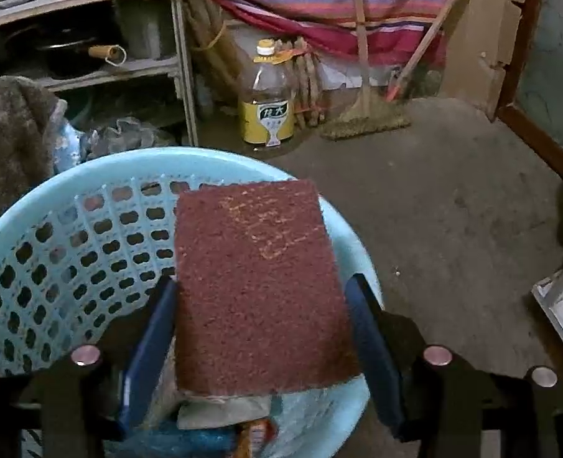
If I'm looking through this camera, how far away is point x=251, y=217?
5.5 in
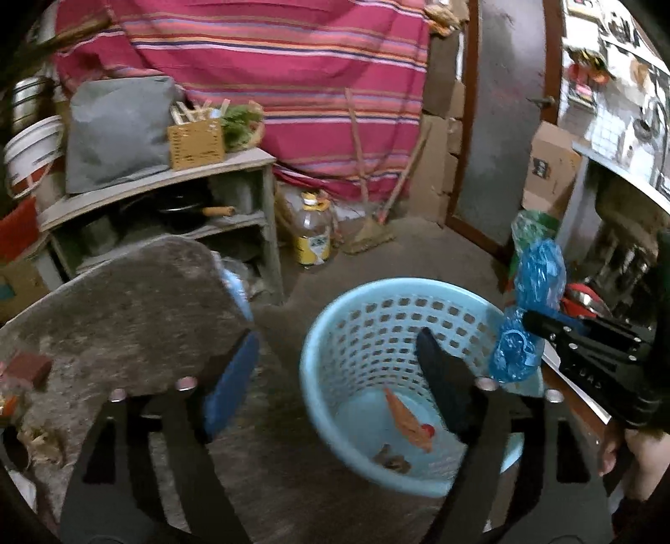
If I'm looking through this camera, how far away is point x=225, y=455?
5.5 in
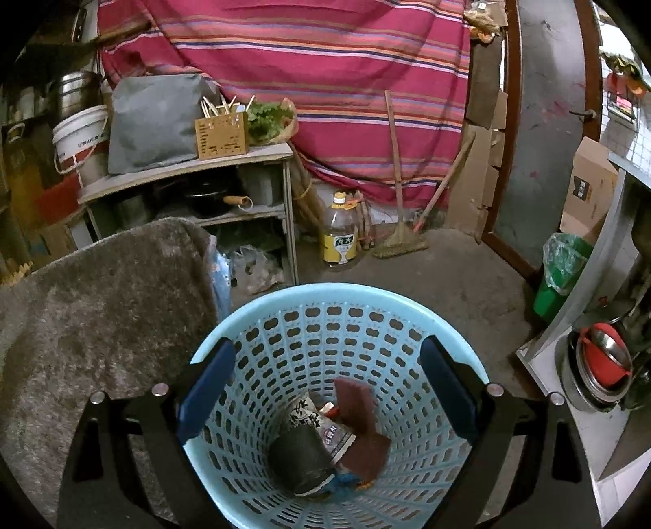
If I'm looking through this camera, how far away is point x=517, y=130?
34.6 in
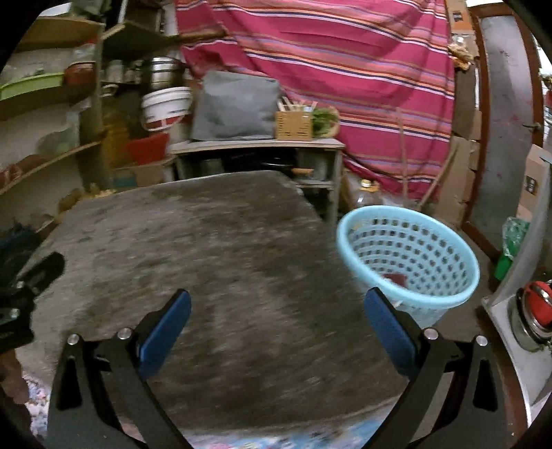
If I'm looking through this camera, how far away is point x=356, y=121?
43.6 in
